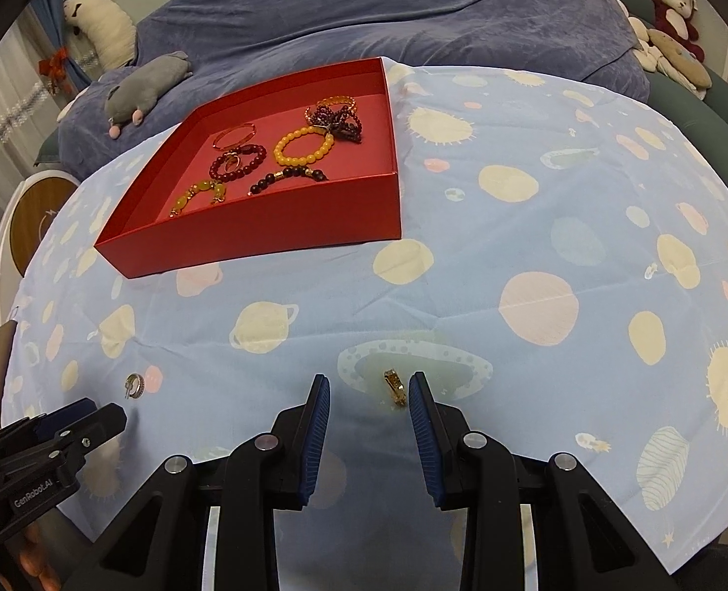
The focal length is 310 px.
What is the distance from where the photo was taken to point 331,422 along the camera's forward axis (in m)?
0.134

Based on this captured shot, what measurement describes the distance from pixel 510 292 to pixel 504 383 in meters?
0.050

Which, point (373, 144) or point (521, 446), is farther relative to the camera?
point (373, 144)

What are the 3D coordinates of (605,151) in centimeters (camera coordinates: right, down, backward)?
(23.9, -14.7, -20.8)

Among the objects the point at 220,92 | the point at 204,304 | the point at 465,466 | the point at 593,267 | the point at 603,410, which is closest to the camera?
the point at 465,466

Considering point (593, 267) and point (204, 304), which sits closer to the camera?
point (593, 267)

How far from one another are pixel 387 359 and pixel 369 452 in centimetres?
4.6

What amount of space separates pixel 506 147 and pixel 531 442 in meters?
0.228

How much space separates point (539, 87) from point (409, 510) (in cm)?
47.2

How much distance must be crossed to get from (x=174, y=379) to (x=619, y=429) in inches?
9.99

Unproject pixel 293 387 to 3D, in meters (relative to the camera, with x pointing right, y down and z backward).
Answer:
(-0.036, 0.046, -0.146)

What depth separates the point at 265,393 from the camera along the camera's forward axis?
147 millimetres

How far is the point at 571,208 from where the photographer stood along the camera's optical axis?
176 mm

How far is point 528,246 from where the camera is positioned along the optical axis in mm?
166

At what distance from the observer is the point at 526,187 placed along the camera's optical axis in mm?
192

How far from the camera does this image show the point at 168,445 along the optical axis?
0.137m

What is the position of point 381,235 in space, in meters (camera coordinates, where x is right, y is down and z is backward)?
(0.010, -0.035, -0.179)

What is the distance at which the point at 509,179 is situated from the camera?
19.9 cm

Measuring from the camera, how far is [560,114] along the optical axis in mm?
249

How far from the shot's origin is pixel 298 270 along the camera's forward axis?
7.22 inches

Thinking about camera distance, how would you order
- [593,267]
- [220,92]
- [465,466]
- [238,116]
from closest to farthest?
[465,466] → [593,267] → [238,116] → [220,92]

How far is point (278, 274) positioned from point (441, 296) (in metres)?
0.098

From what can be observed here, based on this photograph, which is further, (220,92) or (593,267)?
(220,92)
